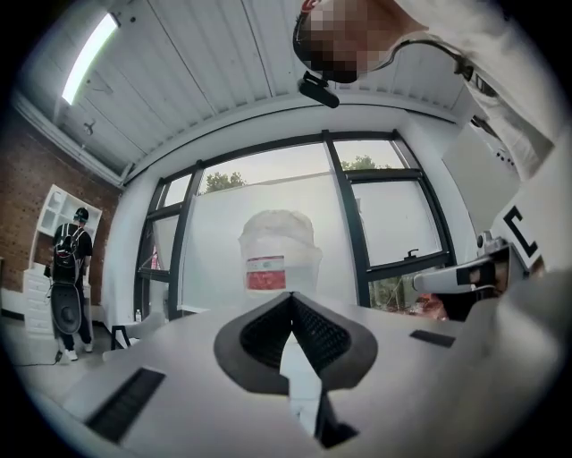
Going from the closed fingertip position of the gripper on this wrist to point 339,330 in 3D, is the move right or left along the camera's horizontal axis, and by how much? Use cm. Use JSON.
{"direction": "right", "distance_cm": 1.9}

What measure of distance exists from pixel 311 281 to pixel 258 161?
144.9 centimetres

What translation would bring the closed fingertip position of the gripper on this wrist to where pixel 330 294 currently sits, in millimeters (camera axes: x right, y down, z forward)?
(288, 430, 776)

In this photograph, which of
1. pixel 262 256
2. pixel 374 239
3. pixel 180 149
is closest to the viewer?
pixel 262 256

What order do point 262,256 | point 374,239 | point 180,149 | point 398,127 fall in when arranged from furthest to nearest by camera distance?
point 180,149 > point 398,127 > point 374,239 > point 262,256

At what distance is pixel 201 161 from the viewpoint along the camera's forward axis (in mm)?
1541

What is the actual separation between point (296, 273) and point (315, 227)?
71.0cm

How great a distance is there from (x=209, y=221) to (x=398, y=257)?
1.730 m

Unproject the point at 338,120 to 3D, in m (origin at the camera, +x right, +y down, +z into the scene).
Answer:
(0.537, -1.169, 1.193)

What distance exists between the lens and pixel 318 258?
0.463m

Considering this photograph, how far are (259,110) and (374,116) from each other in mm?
1266

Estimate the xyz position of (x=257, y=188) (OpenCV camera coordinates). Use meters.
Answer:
(-0.308, -0.388, 1.286)

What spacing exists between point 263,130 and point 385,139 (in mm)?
1472

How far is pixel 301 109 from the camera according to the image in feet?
3.729

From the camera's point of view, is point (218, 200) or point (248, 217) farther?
point (218, 200)

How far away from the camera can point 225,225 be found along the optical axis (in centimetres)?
121.8

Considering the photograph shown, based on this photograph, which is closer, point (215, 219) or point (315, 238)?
point (315, 238)

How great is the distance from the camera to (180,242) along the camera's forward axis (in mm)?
1180

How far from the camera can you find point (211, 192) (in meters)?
1.400

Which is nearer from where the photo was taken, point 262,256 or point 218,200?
point 262,256

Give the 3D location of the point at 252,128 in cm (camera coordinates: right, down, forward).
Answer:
(-40.2, -109.4, 126.4)

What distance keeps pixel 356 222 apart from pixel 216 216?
1282 millimetres

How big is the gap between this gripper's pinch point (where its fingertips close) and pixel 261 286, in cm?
30.7

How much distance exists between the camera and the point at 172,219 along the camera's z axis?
144.4cm

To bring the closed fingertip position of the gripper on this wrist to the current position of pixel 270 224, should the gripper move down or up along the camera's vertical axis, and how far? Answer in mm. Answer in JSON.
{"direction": "up", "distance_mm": 61}

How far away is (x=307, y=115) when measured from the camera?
116.5 cm

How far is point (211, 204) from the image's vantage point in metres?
1.342
